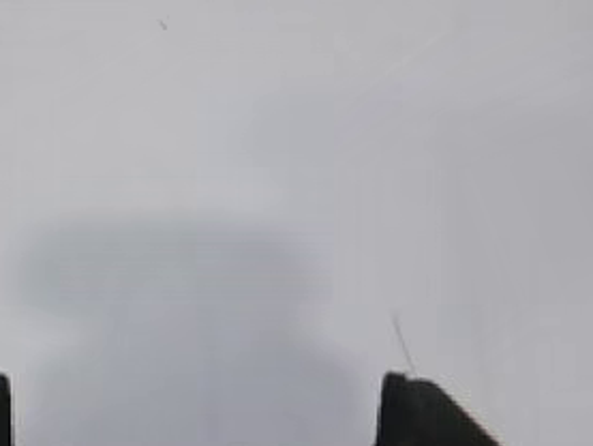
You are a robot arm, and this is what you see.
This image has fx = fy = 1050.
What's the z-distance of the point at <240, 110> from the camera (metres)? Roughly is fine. Close to 0.42 m.
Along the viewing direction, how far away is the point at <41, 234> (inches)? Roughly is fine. 15 in, roughly.
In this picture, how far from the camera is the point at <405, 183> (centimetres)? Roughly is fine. Roughly 40 cm.
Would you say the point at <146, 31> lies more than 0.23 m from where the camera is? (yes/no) yes
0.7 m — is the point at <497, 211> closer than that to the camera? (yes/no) yes
